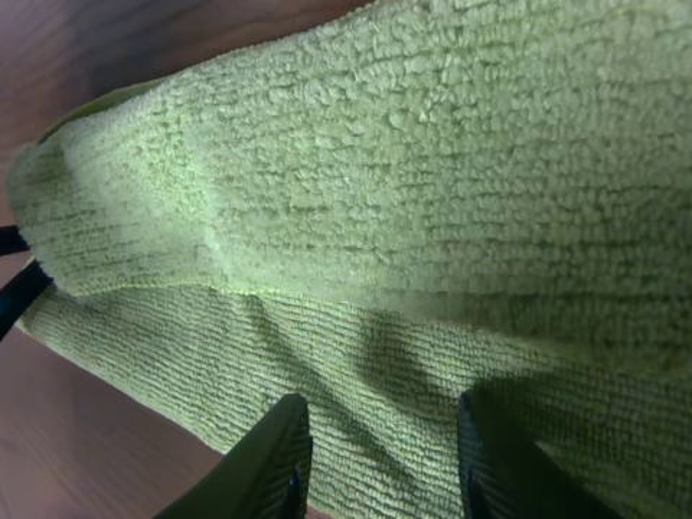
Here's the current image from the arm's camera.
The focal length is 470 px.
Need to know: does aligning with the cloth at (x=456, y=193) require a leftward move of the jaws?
No.
